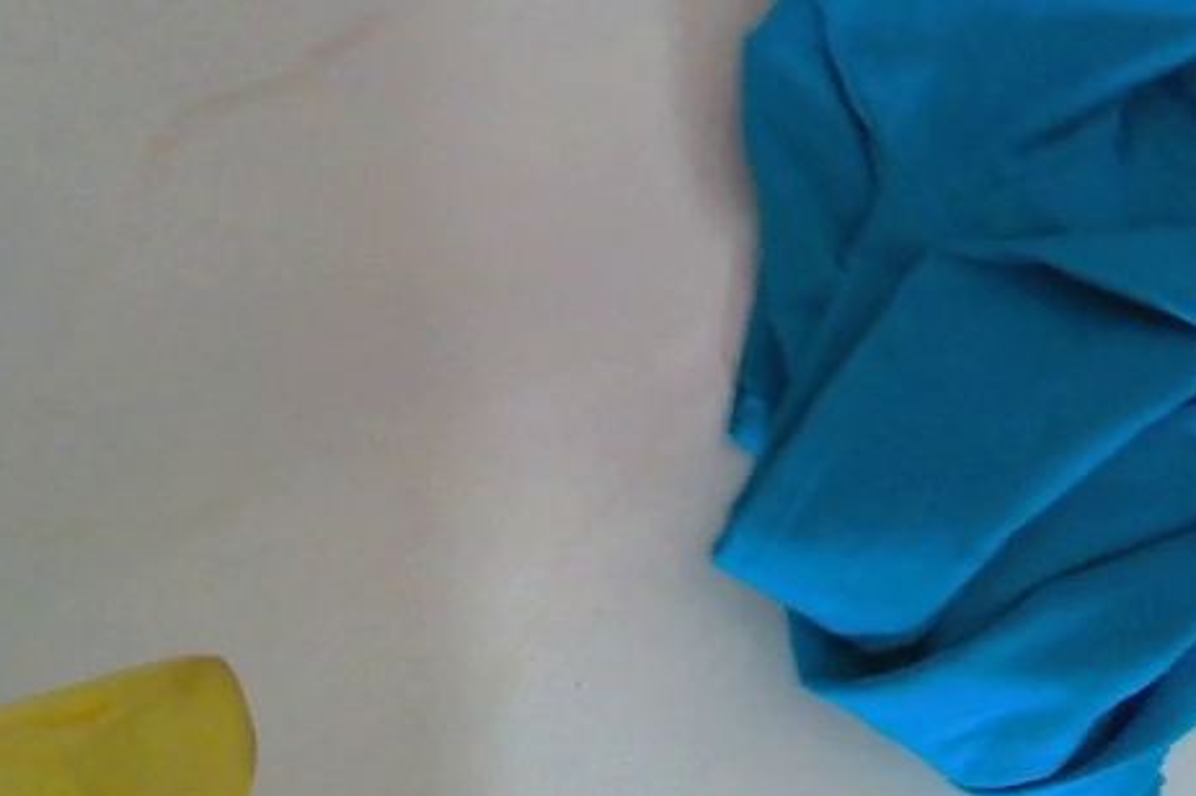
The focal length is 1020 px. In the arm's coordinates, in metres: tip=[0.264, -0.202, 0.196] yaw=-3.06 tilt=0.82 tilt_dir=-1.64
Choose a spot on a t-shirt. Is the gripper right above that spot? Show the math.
T-shirt: pixel (1078, 383)
Spot straight below the gripper: (626, 708)
Gap right in the picture ≈ 0.106 m
Gap up in the picture ≈ 0.074 m
Picture right, in the arm's axes = (cos(yaw), sin(yaw)) = (cos(-3.06), sin(-3.06)) = (-0.997, -0.082)
Picture up, in the arm's axes = (-sin(yaw), cos(yaw)) = (0.082, -0.997)
Move = gap right * picture right + gap up * picture up = 0.106 * (-0.997, -0.082) + 0.074 * (0.082, -0.997) = (-0.100, -0.082) m
New position = tip + move = (0.264, -0.202) + (-0.100, -0.082) = (0.164, -0.284) m
Distance to move = sqrt((-0.100)^2 + (-0.082)^2) = 0.129 m
Lined up (within 0.02 m)? 0.129 >= 0.02, so no
